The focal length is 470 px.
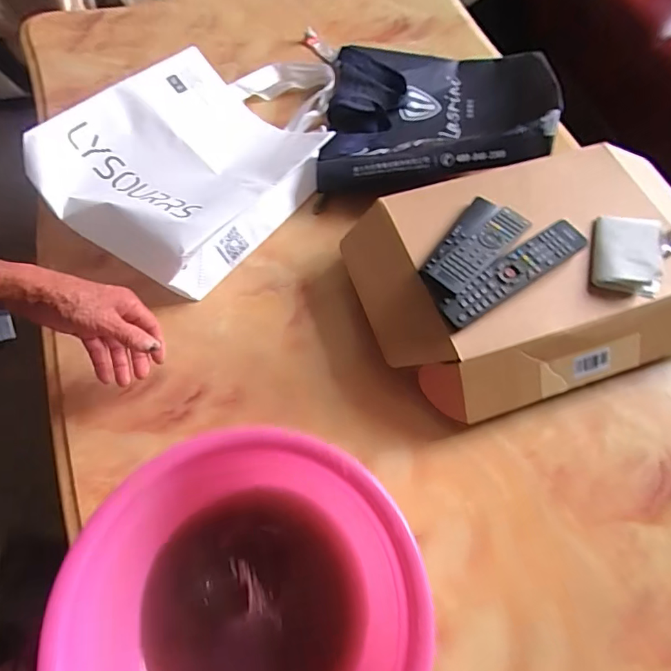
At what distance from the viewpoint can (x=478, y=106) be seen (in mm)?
810

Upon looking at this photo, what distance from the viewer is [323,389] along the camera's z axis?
1.988ft

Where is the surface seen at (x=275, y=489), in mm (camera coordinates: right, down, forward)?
(-66, 169, 518)

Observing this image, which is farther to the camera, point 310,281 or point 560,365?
point 310,281

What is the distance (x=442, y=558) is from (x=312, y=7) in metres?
1.023

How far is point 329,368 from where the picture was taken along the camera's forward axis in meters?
0.621

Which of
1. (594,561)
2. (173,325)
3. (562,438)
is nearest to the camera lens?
(594,561)

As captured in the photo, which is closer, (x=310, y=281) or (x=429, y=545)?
(x=429, y=545)

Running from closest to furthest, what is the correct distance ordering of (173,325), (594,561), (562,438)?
(594,561) < (562,438) < (173,325)

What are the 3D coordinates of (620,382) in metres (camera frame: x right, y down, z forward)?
(0.368, 0.060, 0.609)

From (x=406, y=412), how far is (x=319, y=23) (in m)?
0.793

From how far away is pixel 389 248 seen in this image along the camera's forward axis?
605mm

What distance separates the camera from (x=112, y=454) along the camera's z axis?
0.571 meters

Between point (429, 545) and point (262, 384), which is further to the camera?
point (262, 384)

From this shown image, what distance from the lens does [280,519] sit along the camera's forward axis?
511mm

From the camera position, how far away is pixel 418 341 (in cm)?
56.2

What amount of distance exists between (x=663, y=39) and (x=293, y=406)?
1.248 meters

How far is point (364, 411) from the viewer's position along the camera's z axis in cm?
59.5

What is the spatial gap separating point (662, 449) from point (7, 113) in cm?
185.9

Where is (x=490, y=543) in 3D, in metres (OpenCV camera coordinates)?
(0.174, 0.234, 0.531)

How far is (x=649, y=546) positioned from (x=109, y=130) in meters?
0.874

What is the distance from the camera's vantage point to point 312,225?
724 mm

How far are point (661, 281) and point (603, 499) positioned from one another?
27.3cm
